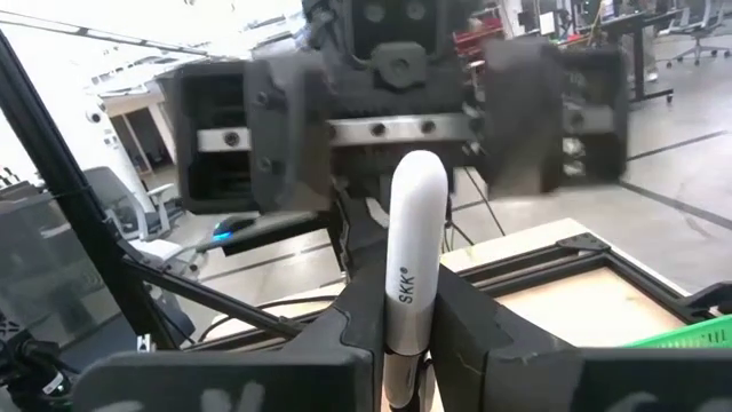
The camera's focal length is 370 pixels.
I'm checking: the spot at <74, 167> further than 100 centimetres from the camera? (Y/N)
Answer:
N
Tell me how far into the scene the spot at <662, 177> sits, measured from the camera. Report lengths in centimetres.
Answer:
Looks like 252.0 centimetres.
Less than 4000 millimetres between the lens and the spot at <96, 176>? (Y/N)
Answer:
Y
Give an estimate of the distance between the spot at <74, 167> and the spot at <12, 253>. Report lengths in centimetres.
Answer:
I get 141.2 centimetres.
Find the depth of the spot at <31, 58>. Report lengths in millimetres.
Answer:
Roughly 3272 millimetres.
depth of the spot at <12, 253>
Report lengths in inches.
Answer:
That's 57.1 inches.
